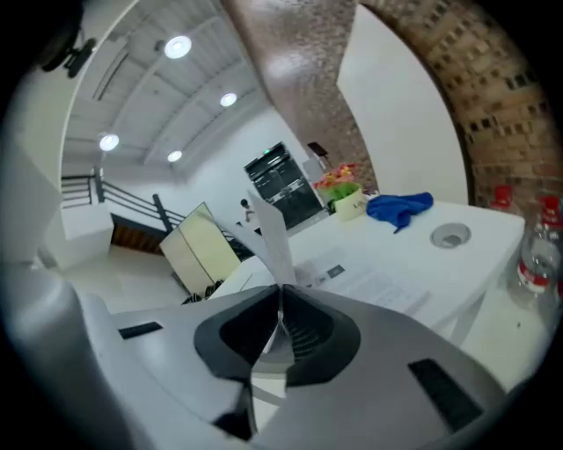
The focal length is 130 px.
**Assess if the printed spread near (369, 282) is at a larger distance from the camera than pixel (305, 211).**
nope

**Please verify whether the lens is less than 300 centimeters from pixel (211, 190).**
nope

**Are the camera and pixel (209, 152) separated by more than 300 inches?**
nope

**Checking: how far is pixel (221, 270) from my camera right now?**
roughly 244.6 centimeters

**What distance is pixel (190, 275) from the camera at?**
roughly 254.7 centimeters

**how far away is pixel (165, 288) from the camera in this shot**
roughly 293.1 centimeters

